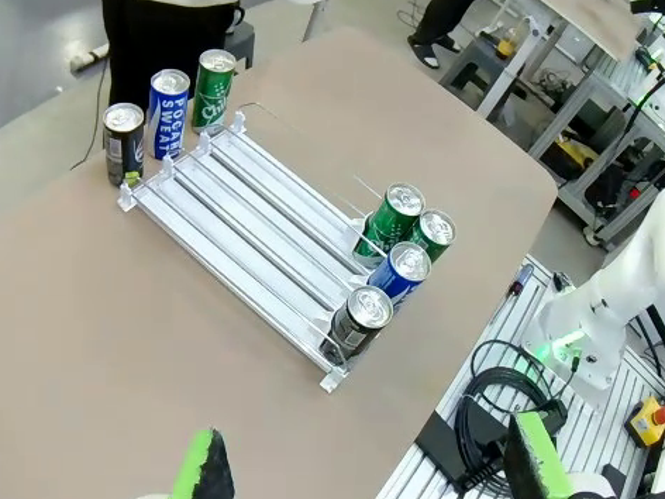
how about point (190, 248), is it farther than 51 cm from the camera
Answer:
yes
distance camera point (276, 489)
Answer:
Estimated at 52.7 cm.
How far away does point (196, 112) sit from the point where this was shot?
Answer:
74.3 cm from the camera.
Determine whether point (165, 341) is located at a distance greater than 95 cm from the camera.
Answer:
no
